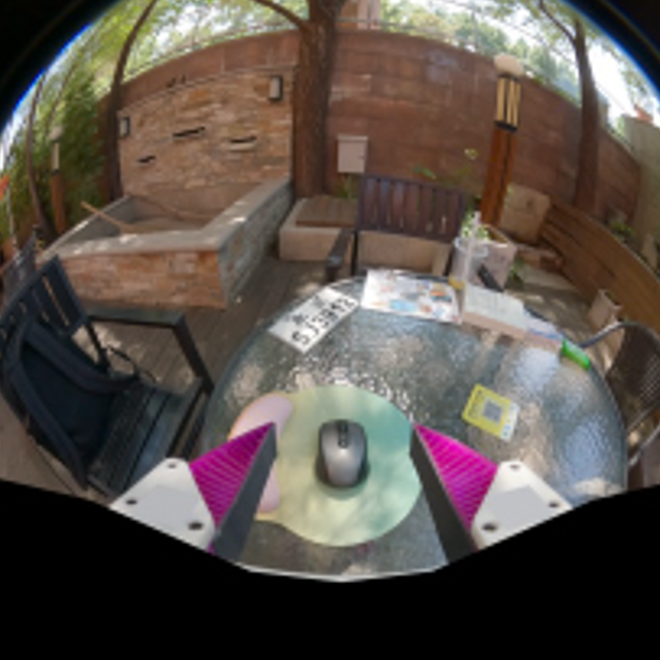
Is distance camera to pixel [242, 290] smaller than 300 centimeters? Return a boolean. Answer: true
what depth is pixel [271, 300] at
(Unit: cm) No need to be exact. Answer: It's about 183 centimeters away.
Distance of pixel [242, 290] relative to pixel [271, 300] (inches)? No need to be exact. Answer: Roughly 10 inches in a straight line.
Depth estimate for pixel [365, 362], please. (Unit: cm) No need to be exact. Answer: Close to 46 centimeters.
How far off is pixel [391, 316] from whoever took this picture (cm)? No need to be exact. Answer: That's 55 centimeters.
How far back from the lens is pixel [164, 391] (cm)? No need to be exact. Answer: 73 centimeters, roughly.
